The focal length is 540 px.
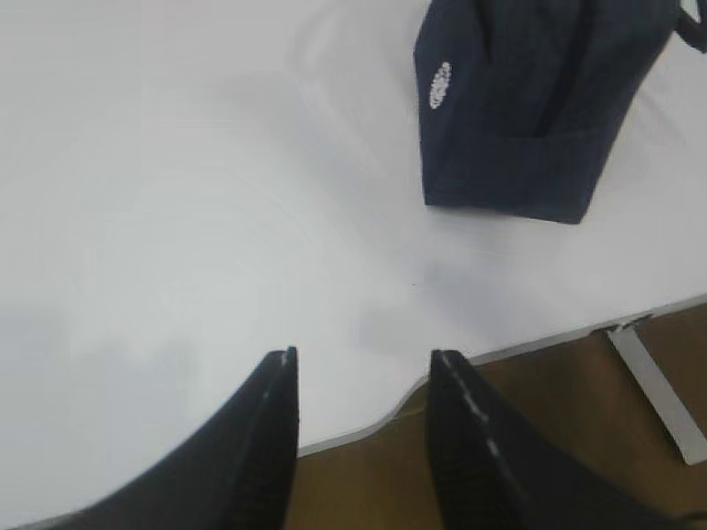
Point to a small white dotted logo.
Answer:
(441,84)

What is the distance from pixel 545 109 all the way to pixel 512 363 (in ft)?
0.542

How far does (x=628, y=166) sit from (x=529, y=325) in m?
0.194

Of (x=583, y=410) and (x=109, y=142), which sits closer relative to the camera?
(x=583, y=410)

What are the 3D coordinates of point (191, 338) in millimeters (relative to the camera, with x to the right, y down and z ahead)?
(-104, 59, 351)

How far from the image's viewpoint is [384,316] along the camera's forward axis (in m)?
0.369

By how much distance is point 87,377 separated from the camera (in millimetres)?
333

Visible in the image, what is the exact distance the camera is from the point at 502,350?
1.179 ft

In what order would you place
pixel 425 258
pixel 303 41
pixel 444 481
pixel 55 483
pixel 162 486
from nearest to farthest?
1. pixel 162 486
2. pixel 444 481
3. pixel 55 483
4. pixel 425 258
5. pixel 303 41

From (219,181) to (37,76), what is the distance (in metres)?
0.214

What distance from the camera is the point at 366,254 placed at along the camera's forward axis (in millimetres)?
399

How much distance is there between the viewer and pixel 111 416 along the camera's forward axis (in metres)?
0.319

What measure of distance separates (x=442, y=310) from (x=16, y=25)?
499 mm

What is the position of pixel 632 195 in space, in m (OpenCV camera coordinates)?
(0.228, -0.042, 0.448)

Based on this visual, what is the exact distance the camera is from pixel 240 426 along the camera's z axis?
3.33 inches

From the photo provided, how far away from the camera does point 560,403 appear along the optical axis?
345mm

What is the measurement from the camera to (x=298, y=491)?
0.996ft

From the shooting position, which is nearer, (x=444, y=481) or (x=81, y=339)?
(x=444, y=481)
